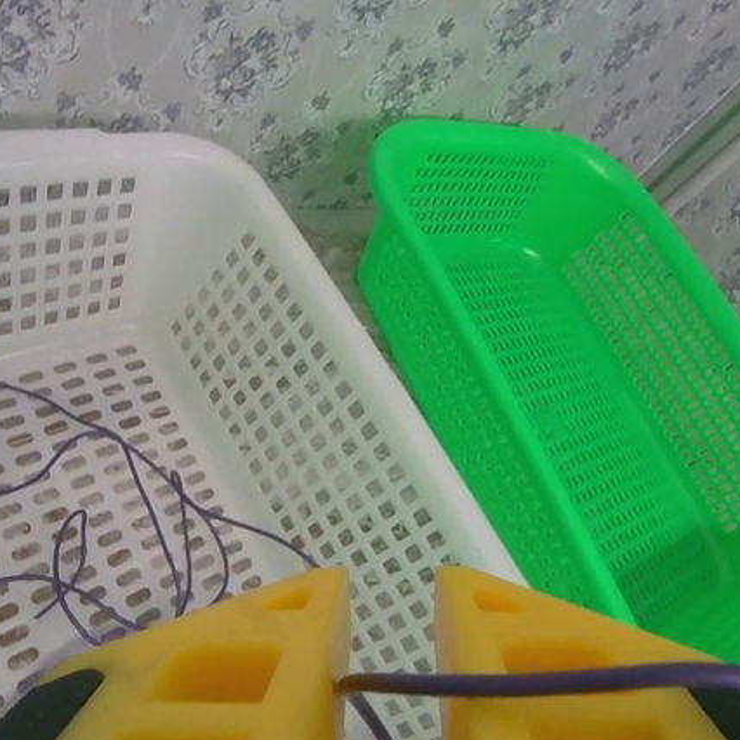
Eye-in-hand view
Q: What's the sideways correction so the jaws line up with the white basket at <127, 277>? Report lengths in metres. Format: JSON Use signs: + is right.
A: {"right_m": -0.129}
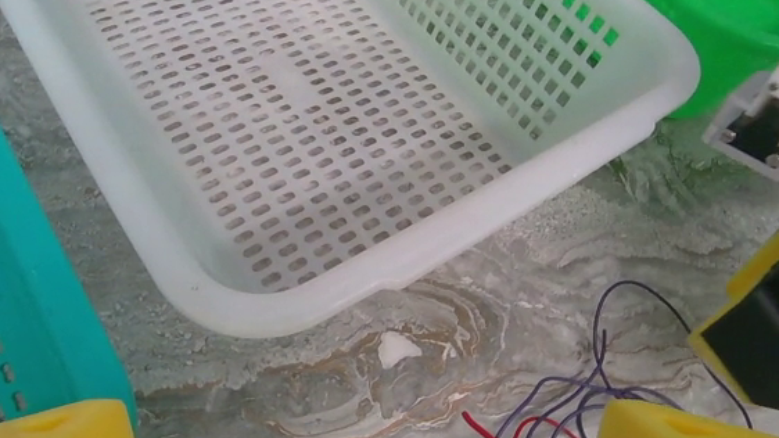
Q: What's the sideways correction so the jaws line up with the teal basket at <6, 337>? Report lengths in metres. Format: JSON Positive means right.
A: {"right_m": -0.164}
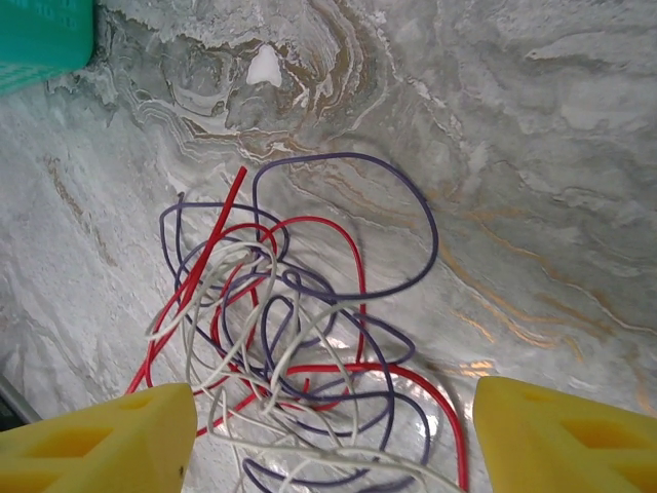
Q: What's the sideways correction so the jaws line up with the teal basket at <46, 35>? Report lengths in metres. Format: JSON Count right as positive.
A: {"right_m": -0.159}
